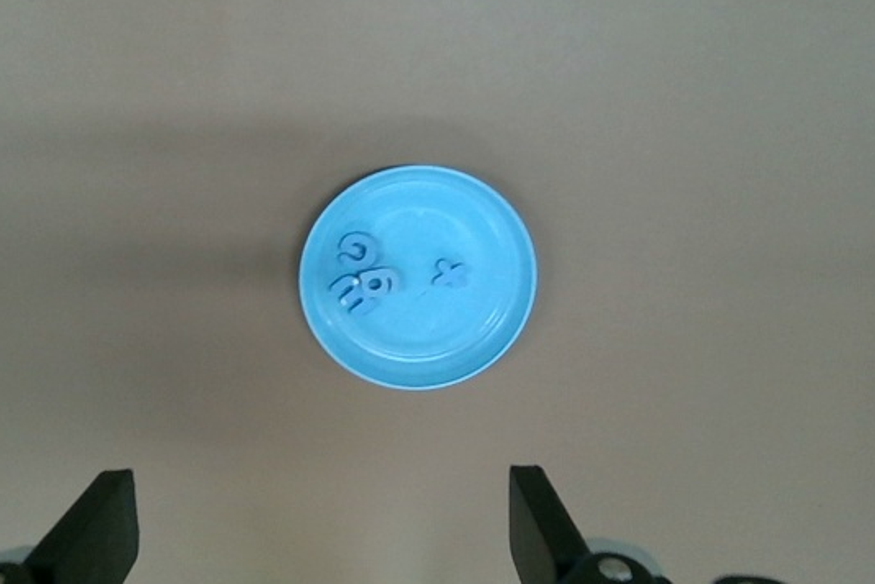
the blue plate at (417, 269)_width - 0.197m
